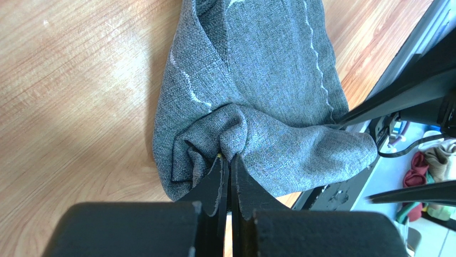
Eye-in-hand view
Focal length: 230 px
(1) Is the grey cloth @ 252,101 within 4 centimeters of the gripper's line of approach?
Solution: yes
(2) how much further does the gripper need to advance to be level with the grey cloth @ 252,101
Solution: 4.8 centimeters
